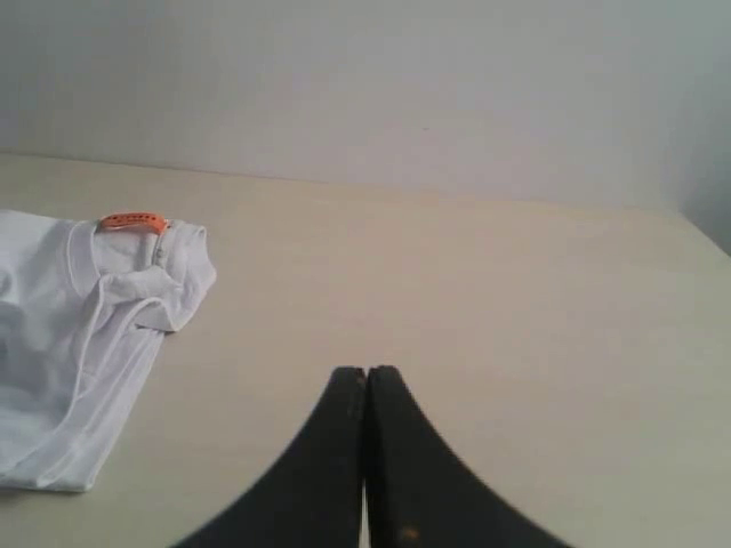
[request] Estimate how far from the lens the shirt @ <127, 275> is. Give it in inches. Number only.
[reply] 15
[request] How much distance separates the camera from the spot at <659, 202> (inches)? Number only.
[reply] 28
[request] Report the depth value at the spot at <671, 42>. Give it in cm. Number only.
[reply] 59
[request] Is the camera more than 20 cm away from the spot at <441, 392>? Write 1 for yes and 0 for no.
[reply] 1
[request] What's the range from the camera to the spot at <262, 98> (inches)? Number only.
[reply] 25
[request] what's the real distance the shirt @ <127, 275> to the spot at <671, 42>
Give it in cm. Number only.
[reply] 57
